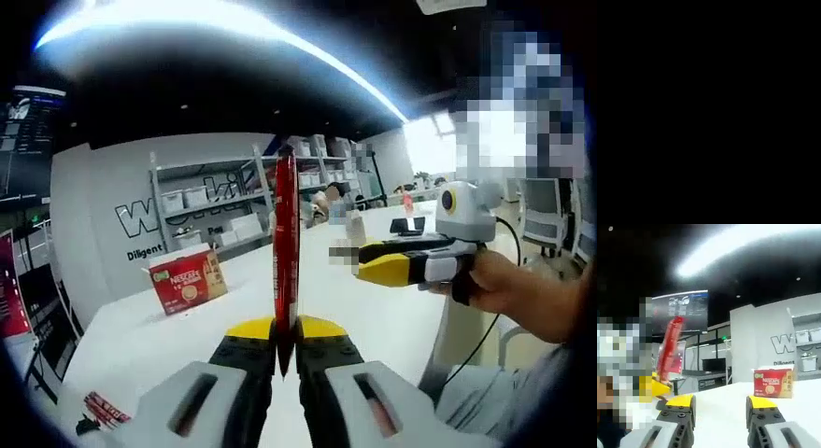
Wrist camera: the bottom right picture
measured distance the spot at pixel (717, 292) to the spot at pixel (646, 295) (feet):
6.1
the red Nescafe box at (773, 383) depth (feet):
1.7
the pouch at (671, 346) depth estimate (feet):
0.5
